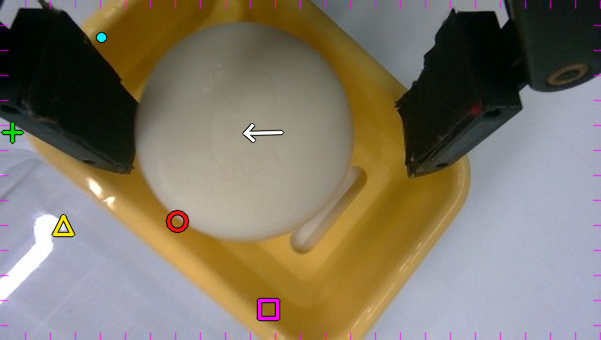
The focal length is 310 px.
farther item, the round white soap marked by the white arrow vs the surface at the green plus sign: the surface at the green plus sign
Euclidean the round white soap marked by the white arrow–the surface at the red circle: 4 cm
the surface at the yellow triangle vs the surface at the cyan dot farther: the surface at the yellow triangle
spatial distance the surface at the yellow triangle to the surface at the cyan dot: 8 cm
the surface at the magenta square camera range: 10 cm
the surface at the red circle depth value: 10 cm
